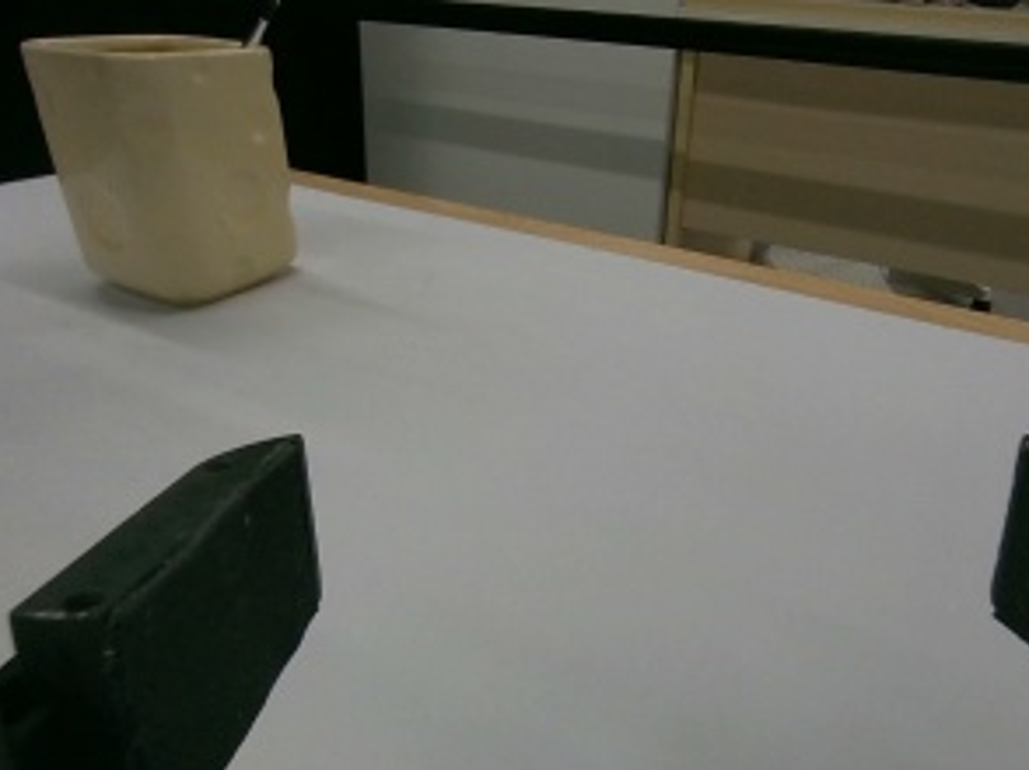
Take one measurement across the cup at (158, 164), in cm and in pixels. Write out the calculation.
True size: about 10.1 cm
Edges: (61, 181), (286, 143)
Apparent size = sqrt((286 - 61)^2 + (181 - 143)^2) = 228 px
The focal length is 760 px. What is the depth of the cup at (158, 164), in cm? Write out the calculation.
Distance from the camera = focal length * true size / apparent size = 760 * 10.1 / 228 = 33.7 cm
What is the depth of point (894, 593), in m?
0.213
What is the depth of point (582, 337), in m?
0.352
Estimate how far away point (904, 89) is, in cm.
125.9
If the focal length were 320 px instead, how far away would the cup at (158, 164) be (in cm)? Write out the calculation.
Distance from the camera = focal length * true size / apparent size = 320 * 10.1 / 228 = 14.2 cm
